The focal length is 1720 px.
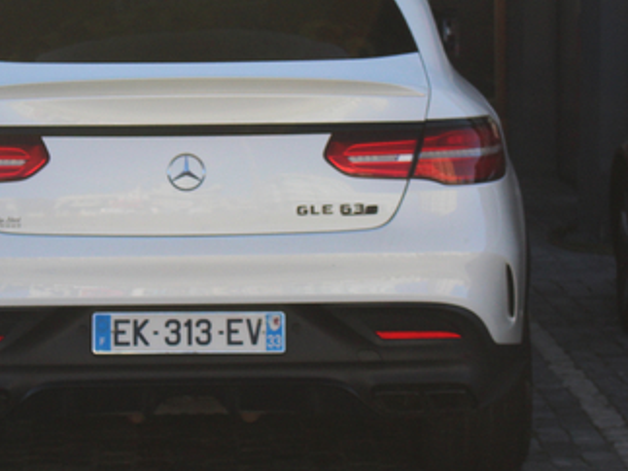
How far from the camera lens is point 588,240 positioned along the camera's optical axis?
31.9 ft

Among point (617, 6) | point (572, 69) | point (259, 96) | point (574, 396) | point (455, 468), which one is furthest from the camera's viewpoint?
point (572, 69)

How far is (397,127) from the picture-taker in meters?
4.47

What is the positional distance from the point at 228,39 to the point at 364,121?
541 mm

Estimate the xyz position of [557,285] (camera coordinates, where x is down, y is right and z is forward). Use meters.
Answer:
(0.24, 1.19, 8.60)

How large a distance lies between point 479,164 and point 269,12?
31.1 inches

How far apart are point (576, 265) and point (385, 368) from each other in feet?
15.8

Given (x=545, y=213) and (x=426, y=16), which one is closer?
(x=426, y=16)

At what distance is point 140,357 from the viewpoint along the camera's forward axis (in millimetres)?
4445

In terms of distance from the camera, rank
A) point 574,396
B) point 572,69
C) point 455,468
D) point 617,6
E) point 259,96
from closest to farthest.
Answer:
point 259,96
point 455,468
point 574,396
point 617,6
point 572,69

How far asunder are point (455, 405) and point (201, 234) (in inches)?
32.4

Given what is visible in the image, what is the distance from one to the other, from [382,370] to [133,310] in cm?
66

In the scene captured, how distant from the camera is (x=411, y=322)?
14.8 ft

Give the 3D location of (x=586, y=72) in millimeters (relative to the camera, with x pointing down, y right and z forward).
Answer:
(-898, 1500, 9600)

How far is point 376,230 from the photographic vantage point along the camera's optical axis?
4.46 m

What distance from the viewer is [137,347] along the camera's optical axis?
4440mm

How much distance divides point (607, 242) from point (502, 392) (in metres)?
5.09

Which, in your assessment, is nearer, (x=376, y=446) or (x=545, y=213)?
(x=376, y=446)

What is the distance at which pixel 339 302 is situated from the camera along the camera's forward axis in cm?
443

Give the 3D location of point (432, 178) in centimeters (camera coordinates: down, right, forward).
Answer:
(-15, 31, 450)

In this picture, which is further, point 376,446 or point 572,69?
point 572,69

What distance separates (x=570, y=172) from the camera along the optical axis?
41.2ft

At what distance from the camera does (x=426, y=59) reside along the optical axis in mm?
4734
